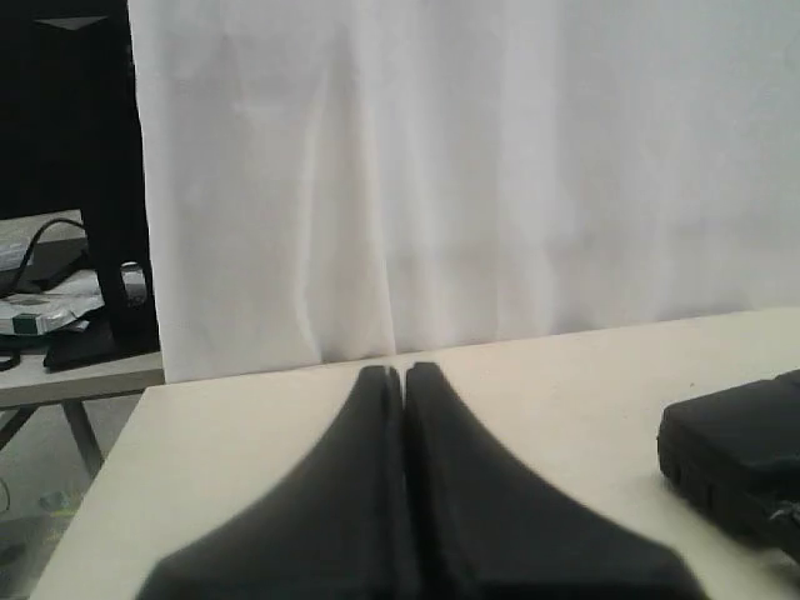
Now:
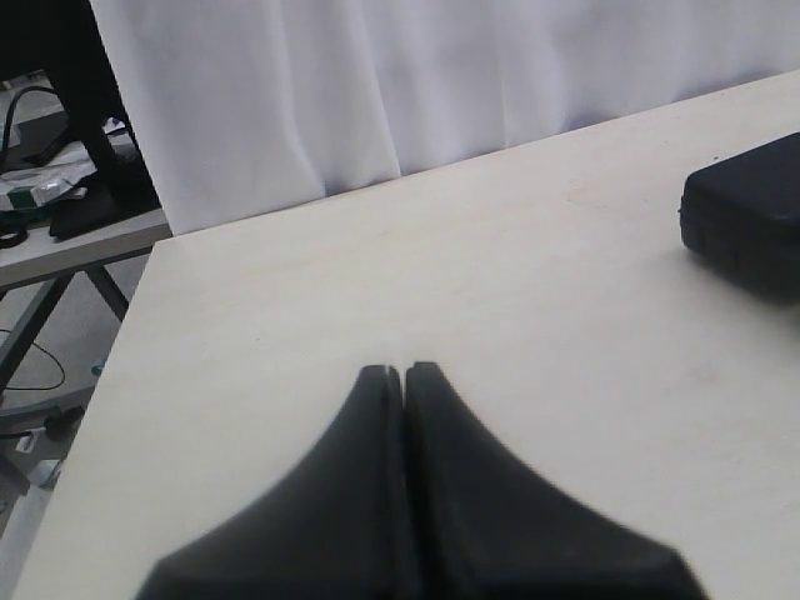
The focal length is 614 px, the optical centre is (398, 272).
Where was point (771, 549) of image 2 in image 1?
out of view
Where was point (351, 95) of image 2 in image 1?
[361, 276]
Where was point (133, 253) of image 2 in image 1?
[123, 393]
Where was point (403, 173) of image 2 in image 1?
[397, 351]
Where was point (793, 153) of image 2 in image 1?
[760, 399]
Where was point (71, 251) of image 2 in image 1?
[61, 384]
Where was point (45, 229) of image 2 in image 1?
[40, 357]
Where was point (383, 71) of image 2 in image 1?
[392, 260]
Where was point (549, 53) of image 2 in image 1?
[543, 264]
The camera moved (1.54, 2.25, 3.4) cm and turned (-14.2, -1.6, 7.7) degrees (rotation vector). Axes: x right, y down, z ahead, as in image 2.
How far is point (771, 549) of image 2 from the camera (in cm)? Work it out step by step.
In image 1: out of view, so can't triangulate
Depth by eye ≈ 27.4 cm
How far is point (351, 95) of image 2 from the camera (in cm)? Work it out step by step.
In image 1: (361, 276)
Lens distortion: small
Without the rotation = (361, 276) rotated by (14.2, 1.6, -7.7) degrees = (368, 125)
Shift in y = 125 - 95 = 30 px
Pixels from centre = 125 - 272 = -147 px
Depth = (focal length · move down - pixels from centre · move ahead) / shift = (614 · 2.25 - (-147) · 3.4) / 30 = (1381.5 - (-499.8)) / 30 = 1881.3 / 30 = 62.7 cm
